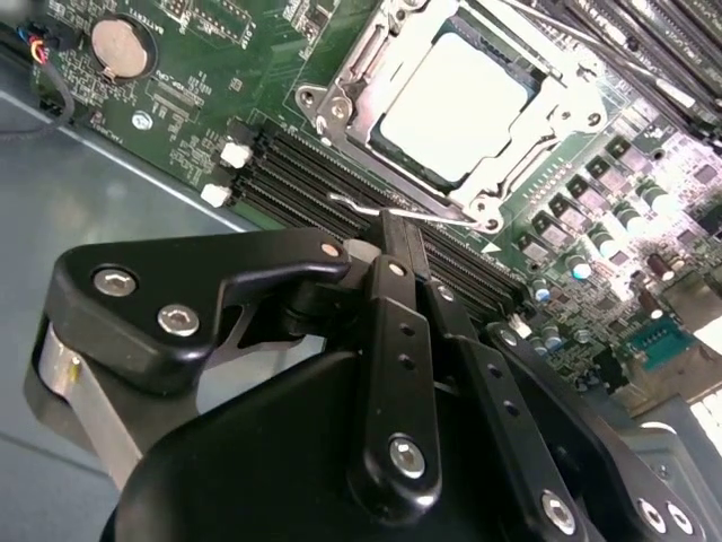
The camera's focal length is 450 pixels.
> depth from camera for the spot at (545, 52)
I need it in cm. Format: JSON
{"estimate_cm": 15.5}
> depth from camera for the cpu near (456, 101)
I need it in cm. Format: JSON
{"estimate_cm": 16.0}
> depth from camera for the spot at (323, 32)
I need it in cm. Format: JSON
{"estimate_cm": 15.9}
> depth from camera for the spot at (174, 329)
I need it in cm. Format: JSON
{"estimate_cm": 7.0}
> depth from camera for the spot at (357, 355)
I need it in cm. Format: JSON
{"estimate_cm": 8.8}
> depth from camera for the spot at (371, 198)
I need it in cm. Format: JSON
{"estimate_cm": 19.2}
